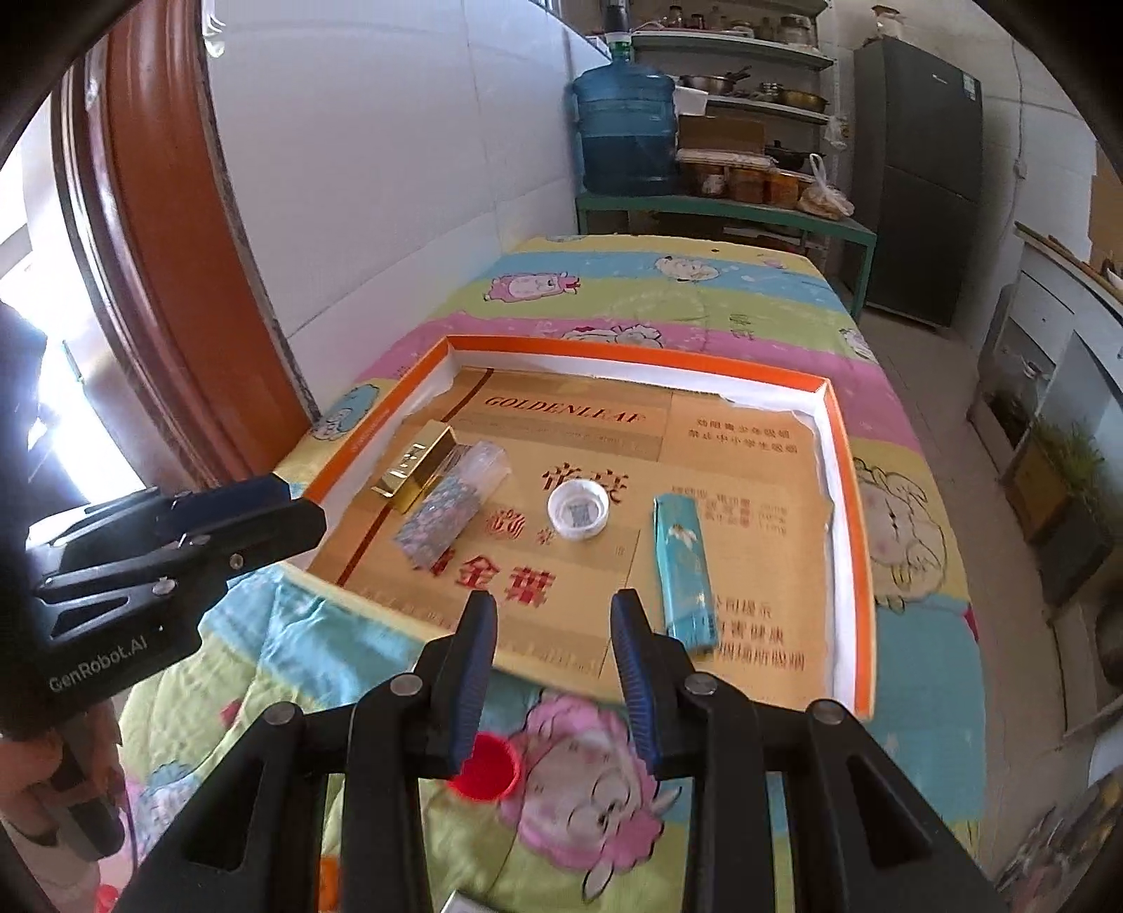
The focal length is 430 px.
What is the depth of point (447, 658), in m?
0.09
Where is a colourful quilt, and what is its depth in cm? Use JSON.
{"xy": [587, 831], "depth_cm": 12.6}
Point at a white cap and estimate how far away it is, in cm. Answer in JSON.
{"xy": [579, 502], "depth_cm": 22.1}
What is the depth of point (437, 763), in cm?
6.4
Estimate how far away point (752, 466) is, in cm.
23.8
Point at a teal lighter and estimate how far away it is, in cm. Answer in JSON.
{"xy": [680, 553], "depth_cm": 19.1}
